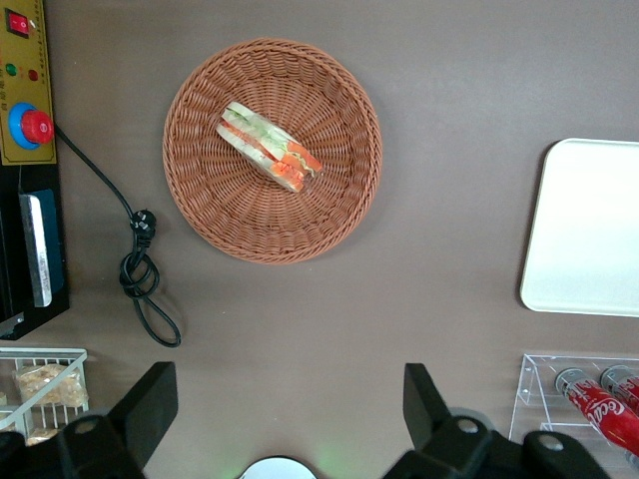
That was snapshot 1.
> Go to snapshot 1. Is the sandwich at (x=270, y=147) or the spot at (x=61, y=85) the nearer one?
sandwich at (x=270, y=147)
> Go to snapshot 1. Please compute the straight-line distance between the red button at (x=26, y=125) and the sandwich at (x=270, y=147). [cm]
31.5
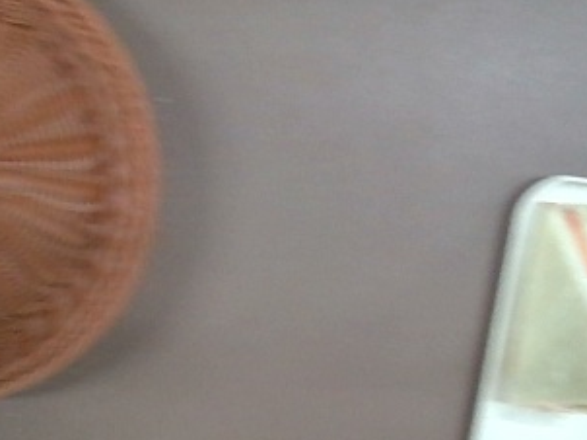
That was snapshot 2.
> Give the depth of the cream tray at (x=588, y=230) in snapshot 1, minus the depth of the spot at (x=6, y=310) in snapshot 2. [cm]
8.6
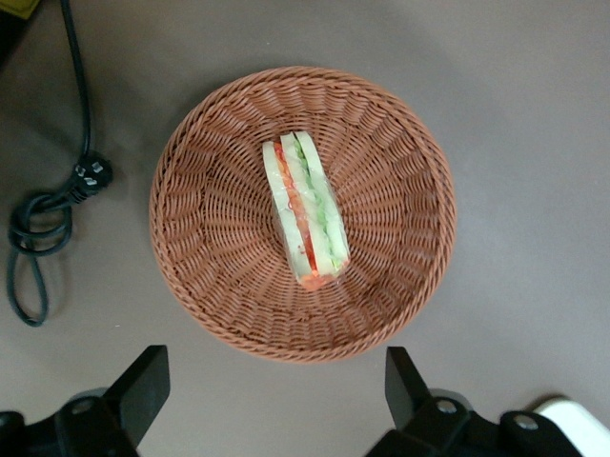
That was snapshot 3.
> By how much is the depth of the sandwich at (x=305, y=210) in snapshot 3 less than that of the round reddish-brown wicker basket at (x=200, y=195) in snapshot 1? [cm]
25.1
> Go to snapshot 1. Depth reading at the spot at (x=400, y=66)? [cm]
53.9
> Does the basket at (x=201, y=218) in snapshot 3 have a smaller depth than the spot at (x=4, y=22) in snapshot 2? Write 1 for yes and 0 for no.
1
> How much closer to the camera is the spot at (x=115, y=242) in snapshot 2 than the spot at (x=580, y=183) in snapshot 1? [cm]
9.3
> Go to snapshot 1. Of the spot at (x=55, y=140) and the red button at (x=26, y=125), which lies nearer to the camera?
red button at (x=26, y=125)
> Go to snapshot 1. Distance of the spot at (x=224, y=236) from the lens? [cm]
55.2
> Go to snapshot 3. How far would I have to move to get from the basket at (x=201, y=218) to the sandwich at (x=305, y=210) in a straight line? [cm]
14.5
